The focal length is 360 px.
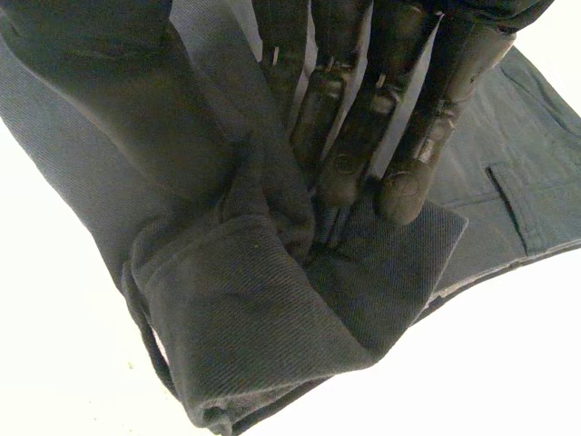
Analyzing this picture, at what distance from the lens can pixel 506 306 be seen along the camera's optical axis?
0.637 feet

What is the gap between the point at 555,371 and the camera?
0.617ft

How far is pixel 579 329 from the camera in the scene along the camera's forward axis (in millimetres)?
209

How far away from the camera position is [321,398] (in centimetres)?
13.7

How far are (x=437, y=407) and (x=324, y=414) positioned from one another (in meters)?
0.054

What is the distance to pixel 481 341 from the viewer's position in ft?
0.581

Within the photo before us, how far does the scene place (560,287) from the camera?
8.60 inches

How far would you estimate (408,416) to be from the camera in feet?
0.477

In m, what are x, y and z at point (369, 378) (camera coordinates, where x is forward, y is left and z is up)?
(0.147, -0.034, -0.067)

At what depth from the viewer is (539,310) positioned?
204mm

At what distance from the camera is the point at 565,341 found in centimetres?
20.0

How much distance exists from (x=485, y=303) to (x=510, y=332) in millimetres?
20

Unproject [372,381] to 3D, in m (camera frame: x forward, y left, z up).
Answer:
(0.147, -0.035, -0.069)

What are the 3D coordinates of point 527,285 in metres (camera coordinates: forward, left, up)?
(0.207, -0.140, -0.041)
